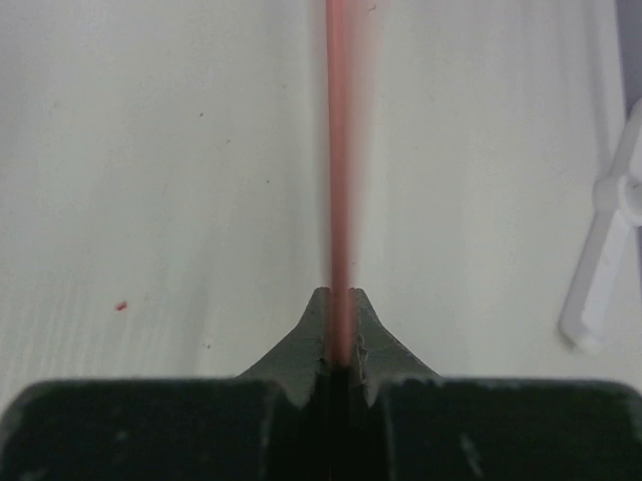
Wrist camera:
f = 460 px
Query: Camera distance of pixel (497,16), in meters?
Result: 0.426 meters, roughly.
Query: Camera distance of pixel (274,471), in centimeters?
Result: Looks like 3.7 centimeters.
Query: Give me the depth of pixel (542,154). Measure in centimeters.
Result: Its depth is about 41.7 centimeters.
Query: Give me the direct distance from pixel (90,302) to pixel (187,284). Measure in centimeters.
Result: Estimated: 4.5 centimeters.
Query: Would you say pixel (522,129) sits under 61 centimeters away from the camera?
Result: Yes
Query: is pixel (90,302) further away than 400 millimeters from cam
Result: No
